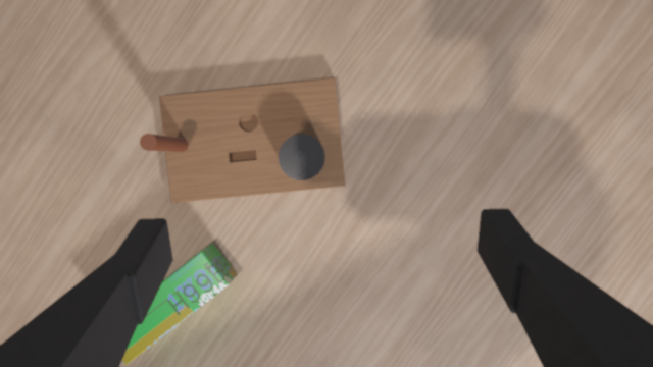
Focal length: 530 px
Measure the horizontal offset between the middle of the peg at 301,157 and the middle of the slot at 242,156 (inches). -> About 1.5 inches
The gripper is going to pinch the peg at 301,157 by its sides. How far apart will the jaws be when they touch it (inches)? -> About 1.1 inches
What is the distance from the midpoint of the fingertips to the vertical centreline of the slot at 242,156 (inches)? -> About 2.4 inches
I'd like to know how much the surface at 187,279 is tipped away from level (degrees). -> About 0°
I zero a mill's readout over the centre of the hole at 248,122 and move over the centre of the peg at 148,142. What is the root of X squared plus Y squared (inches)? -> About 1.8 inches
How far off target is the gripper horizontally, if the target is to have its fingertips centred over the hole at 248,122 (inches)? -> About 2.7 inches
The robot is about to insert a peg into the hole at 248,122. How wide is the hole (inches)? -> About 0.5 inches
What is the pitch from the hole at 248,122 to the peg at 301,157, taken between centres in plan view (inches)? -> About 1.6 inches
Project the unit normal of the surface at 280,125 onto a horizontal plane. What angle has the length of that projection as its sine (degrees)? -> About 0°
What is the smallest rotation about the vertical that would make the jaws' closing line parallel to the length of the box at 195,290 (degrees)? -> About 37°
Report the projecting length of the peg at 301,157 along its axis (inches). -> About 0.6 inches
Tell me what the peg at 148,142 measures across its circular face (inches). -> About 0.4 inches
